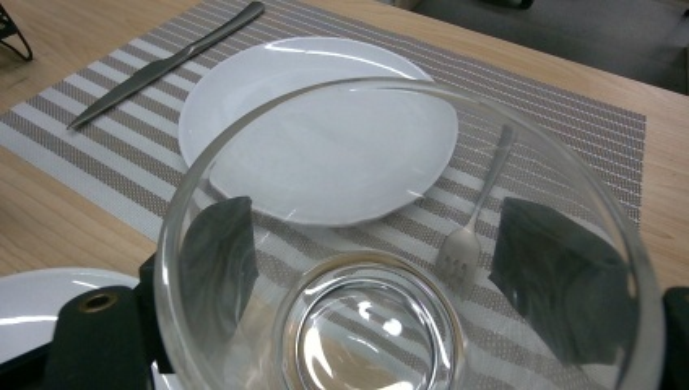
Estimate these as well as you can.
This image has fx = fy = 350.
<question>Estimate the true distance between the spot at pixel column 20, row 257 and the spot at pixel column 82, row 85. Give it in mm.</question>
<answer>162 mm.</answer>
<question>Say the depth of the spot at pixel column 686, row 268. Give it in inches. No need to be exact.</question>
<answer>9 in.</answer>
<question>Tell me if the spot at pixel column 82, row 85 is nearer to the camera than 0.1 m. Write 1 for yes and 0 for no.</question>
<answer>0</answer>
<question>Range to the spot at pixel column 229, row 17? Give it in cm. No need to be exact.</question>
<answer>37 cm.</answer>
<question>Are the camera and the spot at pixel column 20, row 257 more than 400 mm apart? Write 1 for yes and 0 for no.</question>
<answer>0</answer>
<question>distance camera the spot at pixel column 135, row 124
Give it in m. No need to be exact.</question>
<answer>0.27 m.</answer>
